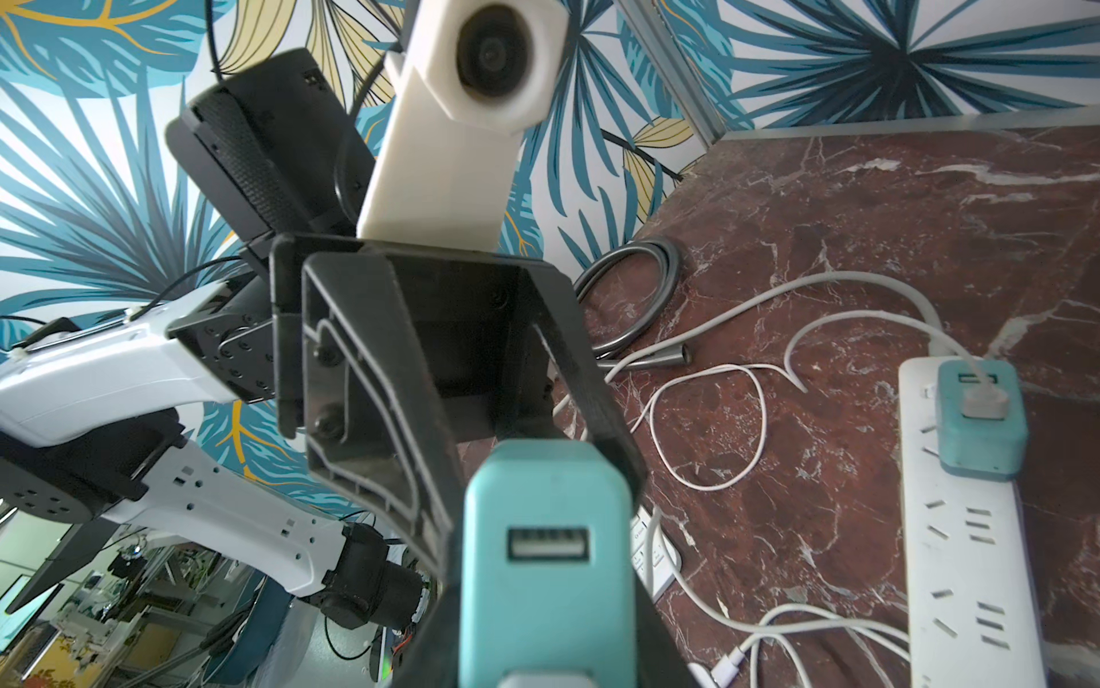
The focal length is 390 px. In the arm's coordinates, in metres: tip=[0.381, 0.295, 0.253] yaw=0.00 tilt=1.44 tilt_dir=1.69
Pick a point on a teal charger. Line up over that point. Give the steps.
Teal charger: at (547, 574)
Going straight down, the gripper lands at: (542, 559)
Gap right in the picture: about 0.026 m
Gap up in the picture: about -0.020 m
Picture right, in the arm's axes = (cos(yaw), sin(yaw)) = (cos(0.00), sin(0.00)) = (1.000, 0.000)
Picture up, in the arm's axes = (-sin(yaw), cos(yaw)) = (0.000, 1.000)
Move = gap right * picture right + gap up * picture up = 0.026 * (1.000, 0.000) + (-0.020) * (0.000, 1.000) = (0.026, -0.020) m
New position = tip + move = (0.381, 0.295) + (0.026, -0.020) = (0.407, 0.275) m
Distance to move = sqrt(0.026^2 + (-0.020)^2) = 0.033 m
Already lined up (within 0.02 m)? 0.033 >= 0.02, so no
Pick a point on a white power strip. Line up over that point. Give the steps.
White power strip: at (971, 600)
Going straight down, the gripper lands at: (542, 559)
Gap right in the picture: about 0.086 m
Gap up in the picture: about 0.033 m (measured parallel to the ground, though from here the point appears below the landing spot)
Picture right, in the arm's axes = (cos(yaw), sin(yaw)) = (cos(0.00), sin(0.00)) = (1.000, 0.000)
Picture up, in the arm's axes = (-sin(yaw), cos(yaw)) = (0.000, 1.000)
Move = gap right * picture right + gap up * picture up = 0.086 * (1.000, 0.000) + 0.033 * (0.000, 1.000) = (0.086, 0.033) m
New position = tip + move = (0.381, 0.295) + (0.086, 0.033) = (0.467, 0.328) m
Distance to move = sqrt(0.086^2 + 0.033^2) = 0.092 m
Already lined up (within 0.02 m)? 0.092 >= 0.02, so no
